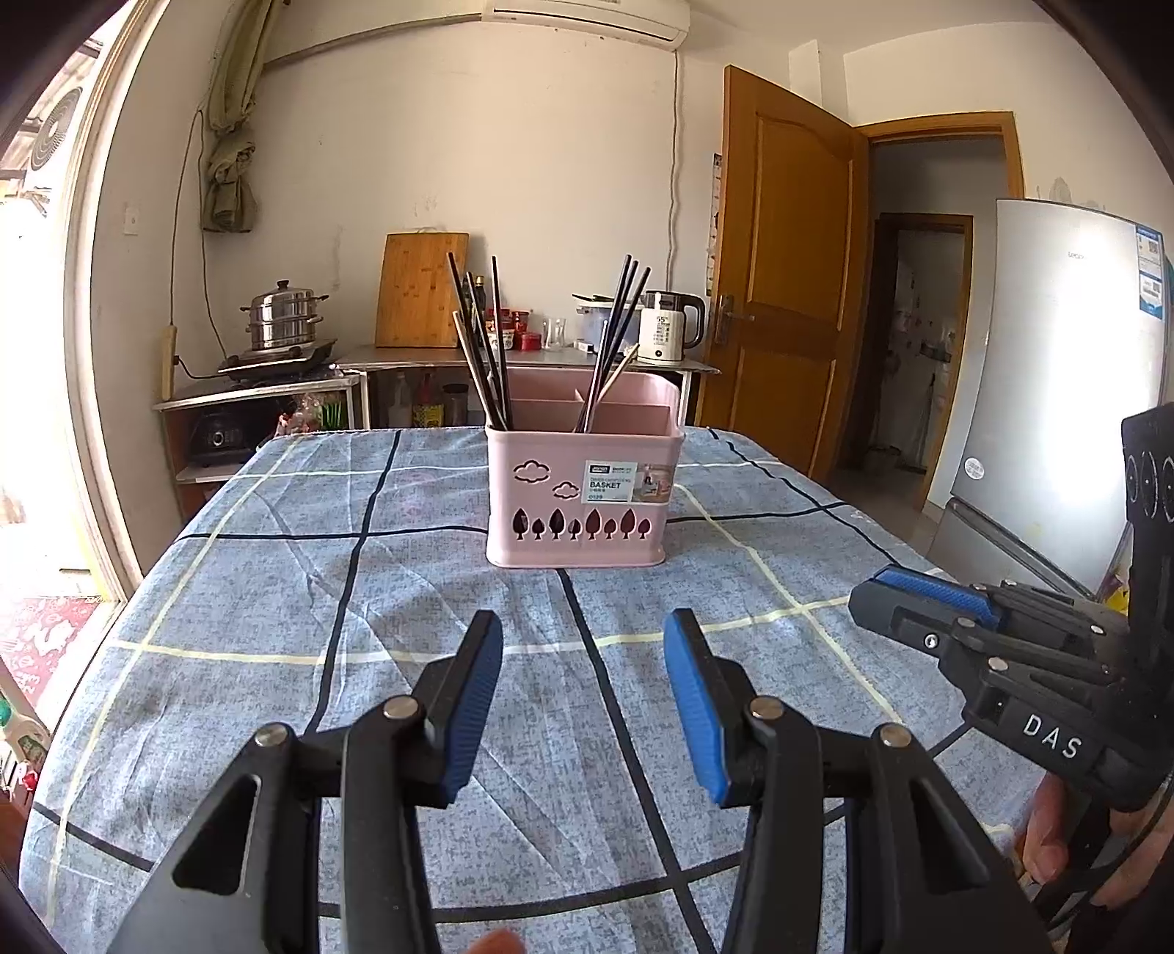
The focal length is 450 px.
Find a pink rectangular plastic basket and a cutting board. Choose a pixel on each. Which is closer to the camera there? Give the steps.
Pink rectangular plastic basket: pixel (544, 518), depth ≈ 33.9 cm
Cutting board: pixel (417, 299), depth ≈ 140.6 cm
Depths: 33.9 < 140.6
Answer: pink rectangular plastic basket
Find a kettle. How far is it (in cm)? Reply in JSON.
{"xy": [662, 310], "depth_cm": 128.2}
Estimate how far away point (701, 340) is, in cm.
132.8
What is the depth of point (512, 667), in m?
0.247
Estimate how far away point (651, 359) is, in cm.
134.2
